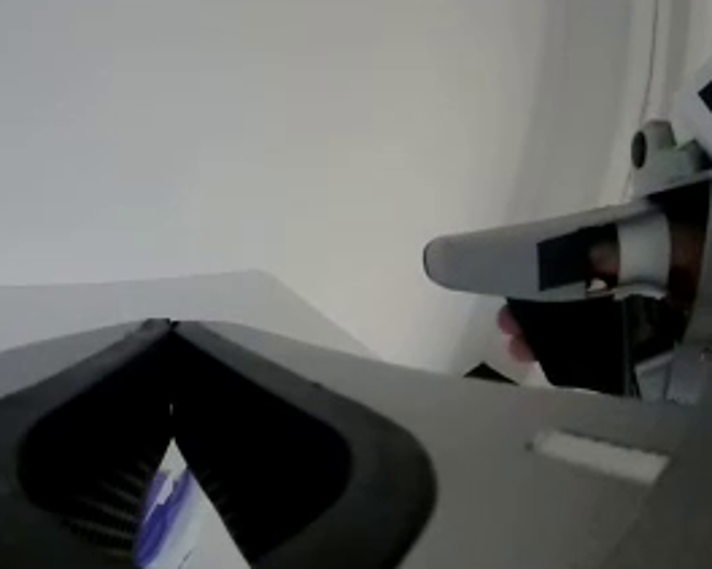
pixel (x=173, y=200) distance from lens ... 48.4 cm
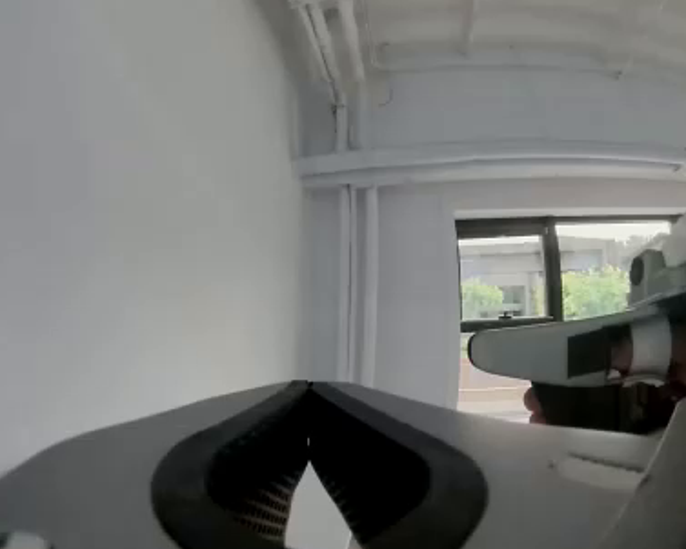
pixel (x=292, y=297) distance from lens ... 167.7 cm
